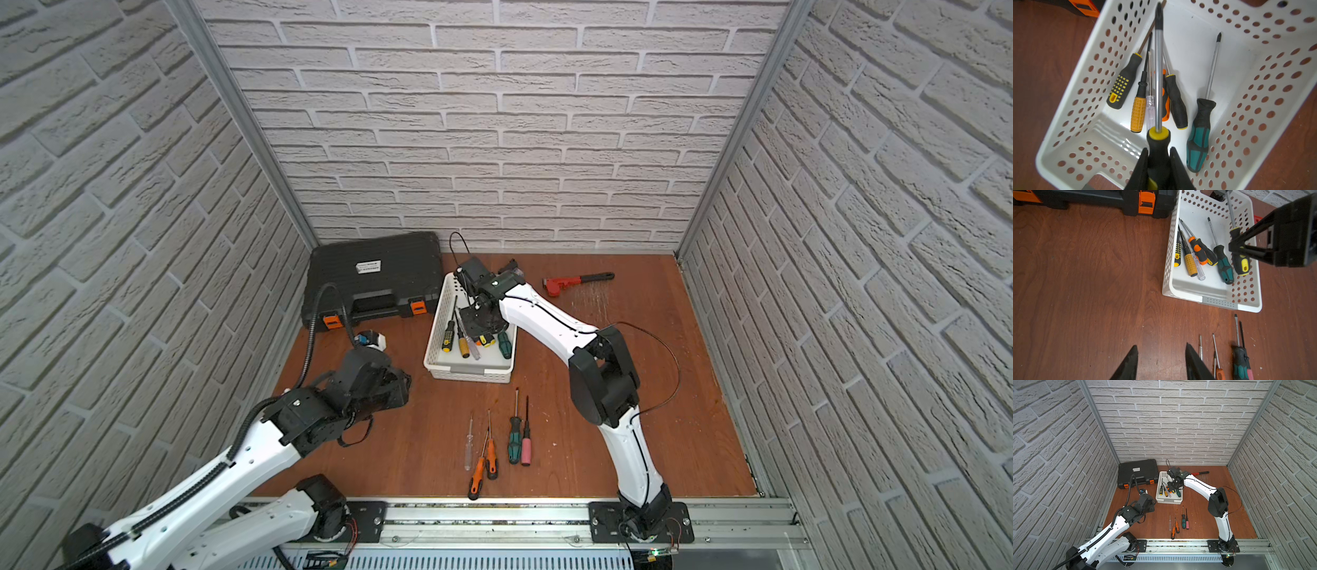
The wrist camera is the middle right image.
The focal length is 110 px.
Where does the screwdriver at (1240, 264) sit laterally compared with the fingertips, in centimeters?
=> 17.4 centimeters to the right or so.
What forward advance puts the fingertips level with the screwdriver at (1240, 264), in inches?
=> Close to 6.6 inches.
